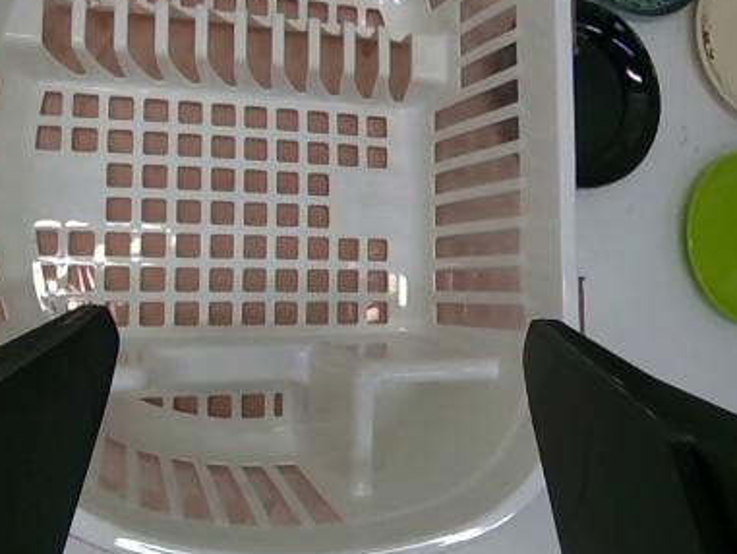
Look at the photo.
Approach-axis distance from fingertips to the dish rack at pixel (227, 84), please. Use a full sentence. Depth-wise, along the approach, the dish rack at pixel (227, 84) lies in front of the fingers by 31.7 centimetres.
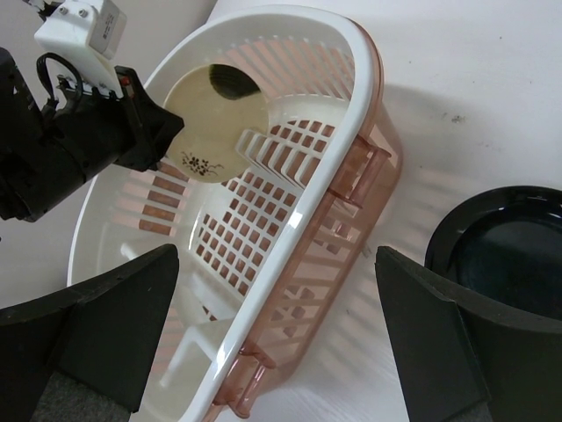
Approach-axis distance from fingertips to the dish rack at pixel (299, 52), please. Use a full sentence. Depth-wise, along the approach, the dish rack at pixel (299, 52) lies in front of the fingers by 27.3 centimetres.
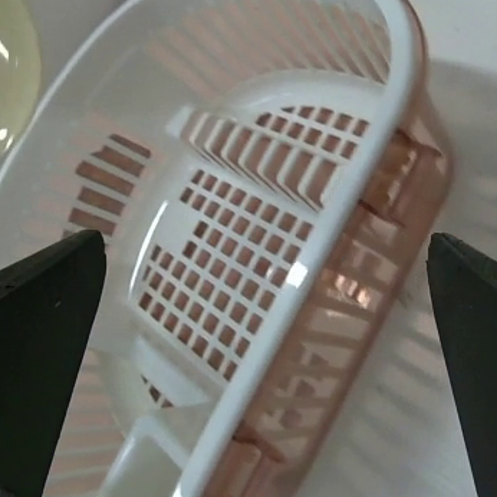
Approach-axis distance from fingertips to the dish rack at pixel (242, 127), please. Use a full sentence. Depth-wise, along the approach, the dish rack at pixel (242, 127) lies in front of the fingers by 27.9 centimetres.
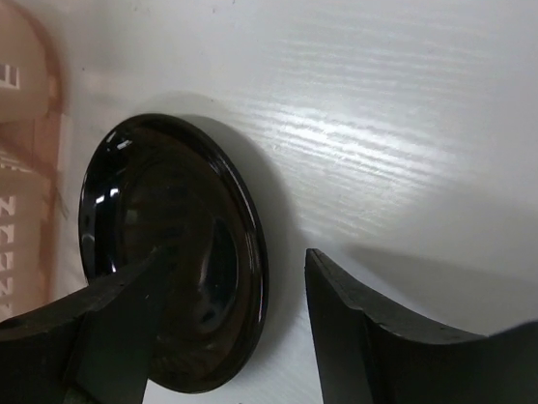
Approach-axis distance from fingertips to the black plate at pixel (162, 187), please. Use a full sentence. Depth-wise, along the approach, the black plate at pixel (162, 187) lies in front of the fingers by 6.0 centimetres.
